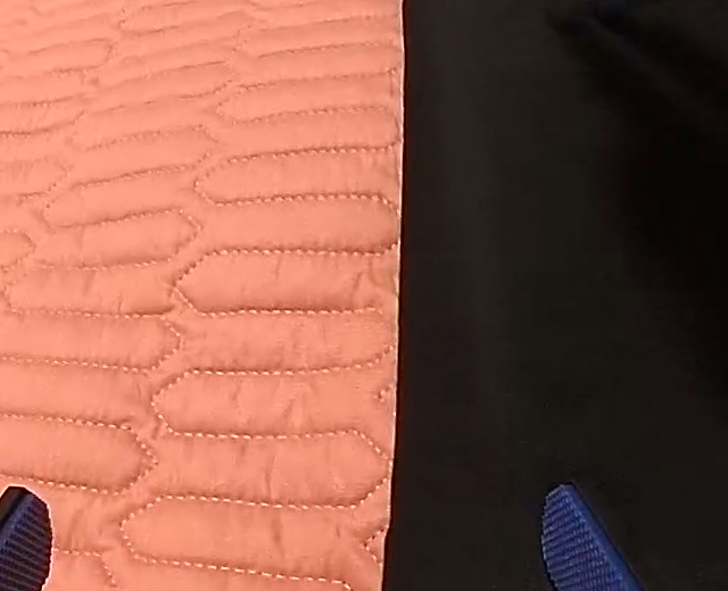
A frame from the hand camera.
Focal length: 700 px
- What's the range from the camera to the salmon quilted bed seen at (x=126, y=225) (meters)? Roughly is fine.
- approx. 0.19 meters
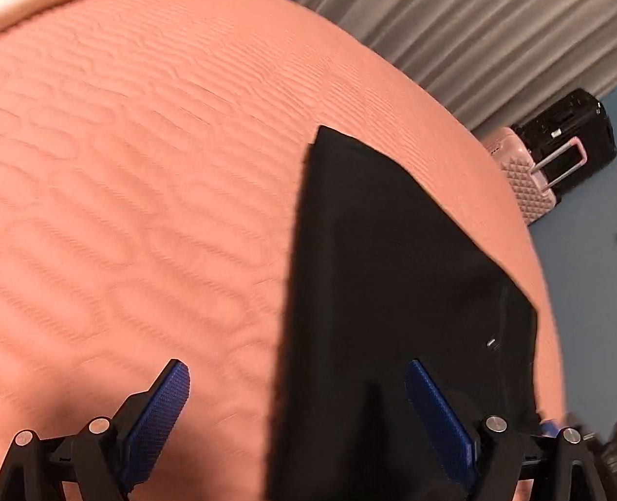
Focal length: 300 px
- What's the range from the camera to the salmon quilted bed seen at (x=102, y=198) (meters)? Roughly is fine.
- approx. 0.11 meters
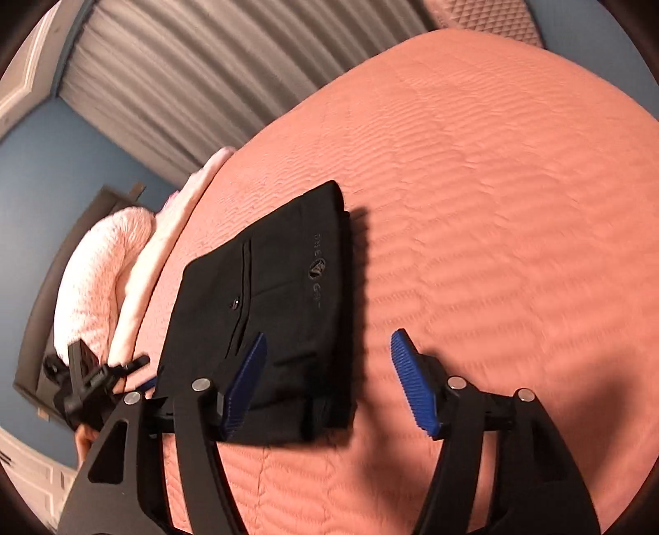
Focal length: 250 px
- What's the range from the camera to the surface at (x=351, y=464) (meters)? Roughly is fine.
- approx. 0.13 meters
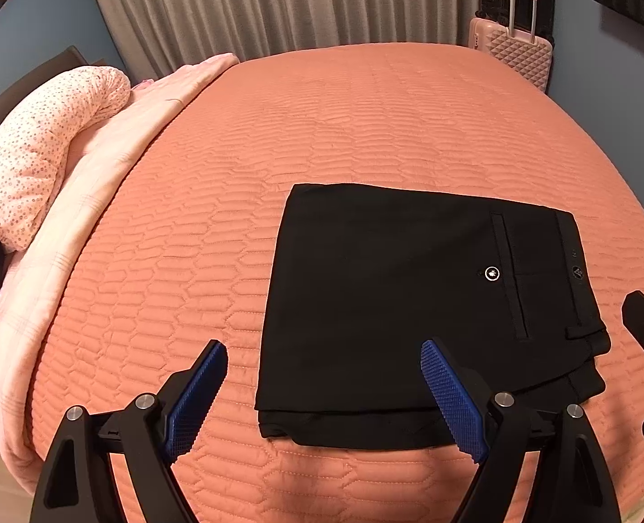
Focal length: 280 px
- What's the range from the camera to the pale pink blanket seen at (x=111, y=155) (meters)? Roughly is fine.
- approx. 0.50 meters
